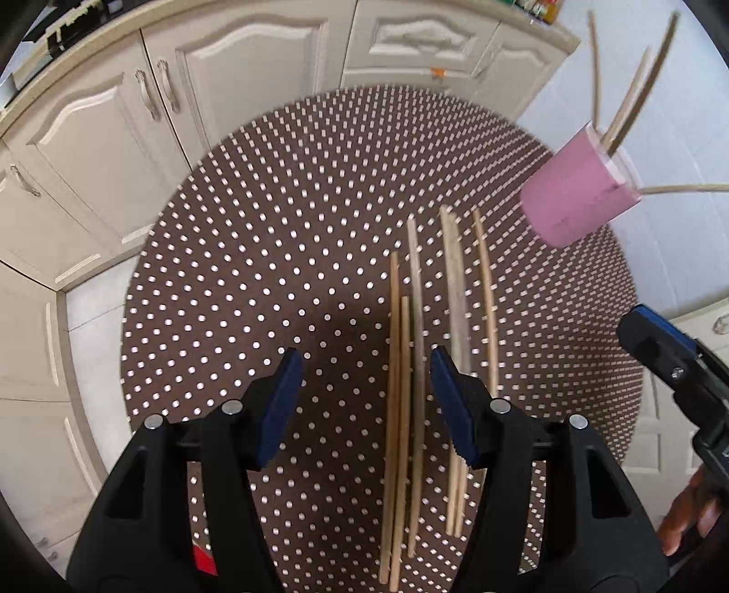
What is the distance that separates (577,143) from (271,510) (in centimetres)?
34.3

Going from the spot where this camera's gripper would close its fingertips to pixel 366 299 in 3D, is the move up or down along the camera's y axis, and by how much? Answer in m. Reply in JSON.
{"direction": "up", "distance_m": 0.024}

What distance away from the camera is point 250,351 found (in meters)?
0.155

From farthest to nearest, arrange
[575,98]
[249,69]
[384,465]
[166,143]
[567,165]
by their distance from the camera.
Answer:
[575,98] → [166,143] → [249,69] → [567,165] → [384,465]

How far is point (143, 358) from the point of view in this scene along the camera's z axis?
0.136 metres

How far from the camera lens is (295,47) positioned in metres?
0.396

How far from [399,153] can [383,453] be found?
0.750 feet

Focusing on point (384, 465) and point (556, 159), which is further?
point (556, 159)

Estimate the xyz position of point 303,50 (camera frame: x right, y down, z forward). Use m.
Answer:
(-0.127, -0.463, 0.411)

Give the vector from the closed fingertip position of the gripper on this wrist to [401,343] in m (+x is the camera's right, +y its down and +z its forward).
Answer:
(0.022, 0.004, 0.043)

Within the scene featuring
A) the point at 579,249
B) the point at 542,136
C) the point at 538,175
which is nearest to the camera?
the point at 538,175

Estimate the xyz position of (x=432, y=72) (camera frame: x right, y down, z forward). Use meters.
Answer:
(0.174, -0.556, 0.581)

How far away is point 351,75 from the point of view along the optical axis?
1.719 feet

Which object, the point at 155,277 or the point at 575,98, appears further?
the point at 575,98

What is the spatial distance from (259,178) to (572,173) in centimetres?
24.8

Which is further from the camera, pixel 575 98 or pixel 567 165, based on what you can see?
pixel 575 98

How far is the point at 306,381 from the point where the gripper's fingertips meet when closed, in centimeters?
5.0

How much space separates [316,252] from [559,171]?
21.0 cm

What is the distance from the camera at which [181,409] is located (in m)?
0.133

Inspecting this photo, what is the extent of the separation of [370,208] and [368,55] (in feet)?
1.737

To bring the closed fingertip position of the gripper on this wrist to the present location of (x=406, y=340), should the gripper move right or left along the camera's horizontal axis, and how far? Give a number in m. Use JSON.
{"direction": "right", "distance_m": 0.025}

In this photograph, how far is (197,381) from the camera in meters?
0.142

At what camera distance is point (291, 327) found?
0.539ft

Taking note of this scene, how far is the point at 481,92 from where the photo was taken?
70.8 cm

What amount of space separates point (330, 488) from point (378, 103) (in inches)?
12.79

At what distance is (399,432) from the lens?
0.157m

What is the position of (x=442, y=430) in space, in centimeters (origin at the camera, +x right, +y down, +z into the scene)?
(5.0, 9.7, 16.1)
